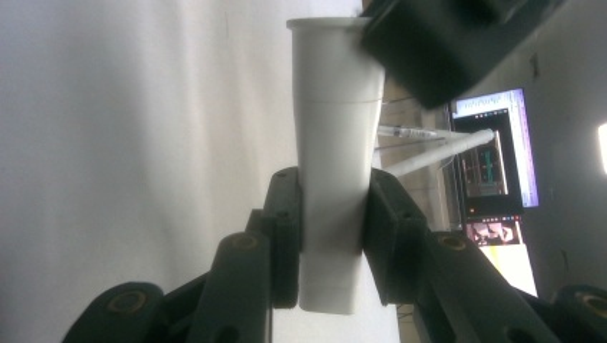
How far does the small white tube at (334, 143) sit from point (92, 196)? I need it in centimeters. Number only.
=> 7.1
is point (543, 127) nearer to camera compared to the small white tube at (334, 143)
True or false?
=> false
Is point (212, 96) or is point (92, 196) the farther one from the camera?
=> point (212, 96)
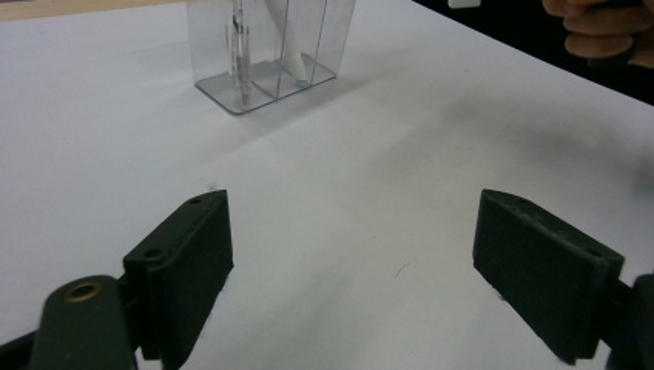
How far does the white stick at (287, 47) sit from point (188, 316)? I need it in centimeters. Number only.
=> 22.4
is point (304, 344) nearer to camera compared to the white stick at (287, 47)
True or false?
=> true
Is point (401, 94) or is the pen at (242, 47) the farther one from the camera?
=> point (401, 94)
